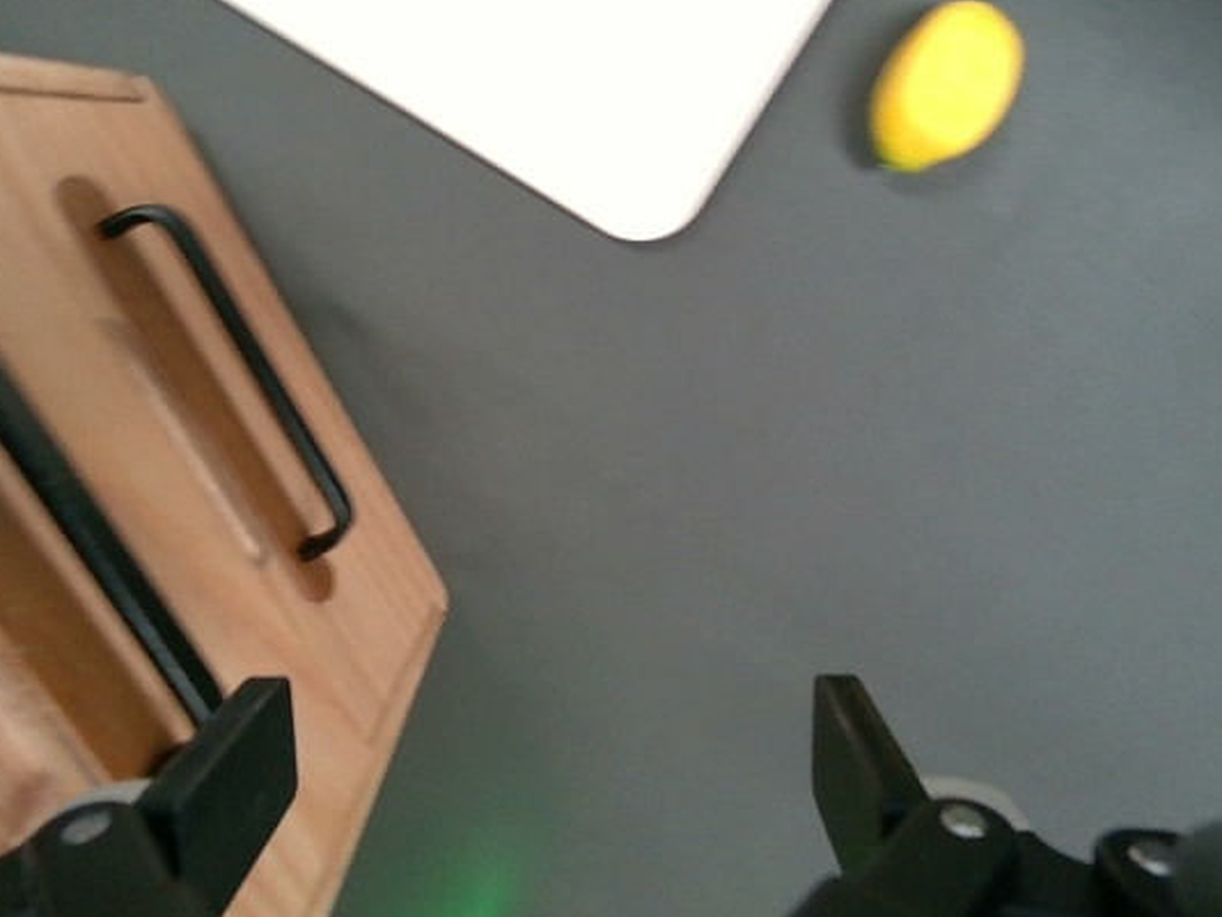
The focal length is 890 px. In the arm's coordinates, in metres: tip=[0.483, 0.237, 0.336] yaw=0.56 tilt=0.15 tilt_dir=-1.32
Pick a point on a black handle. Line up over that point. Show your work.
Black handle: at (147, 214)
Where the gripper would land: (612, 316)
Offset right in the picture: about -0.186 m
Offset up in the picture: about 0.071 m
Picture right, in the arm's axes = (cos(yaw), sin(yaw)) = (cos(0.56), sin(0.56)) = (0.847, 0.531)
Picture up, in the arm's axes = (-sin(yaw), cos(yaw)) = (-0.531, 0.847)
Move = offset right * picture right + offset up * picture up = -0.186 * (0.847, 0.531) + 0.071 * (-0.531, 0.847) = (-0.195, -0.039) m
Target = tip + move = (0.483, 0.237) + (-0.195, -0.039) = (0.288, 0.198) m
Length of the move = sqrt((-0.195)^2 + (-0.039)^2) = 0.199 m
Already lined up (within 0.02 m)? 0.199 >= 0.02, so no
